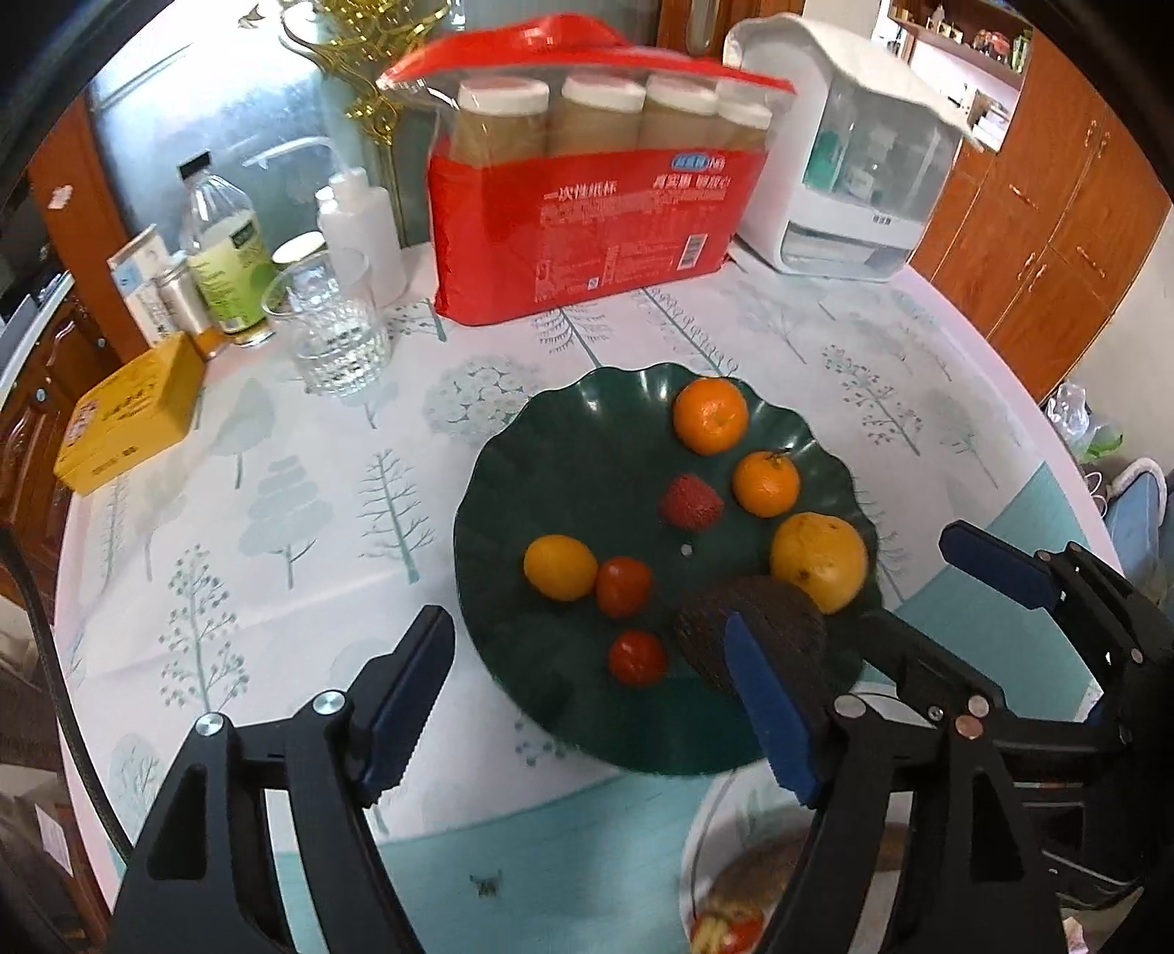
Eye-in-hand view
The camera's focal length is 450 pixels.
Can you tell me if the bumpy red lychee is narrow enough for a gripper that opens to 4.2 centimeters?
yes
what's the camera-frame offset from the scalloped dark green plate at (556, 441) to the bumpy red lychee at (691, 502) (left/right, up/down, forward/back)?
right: 7.1 centimeters / down: 3.6 centimeters / back: 3.8 centimeters
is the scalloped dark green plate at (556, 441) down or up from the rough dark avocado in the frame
up
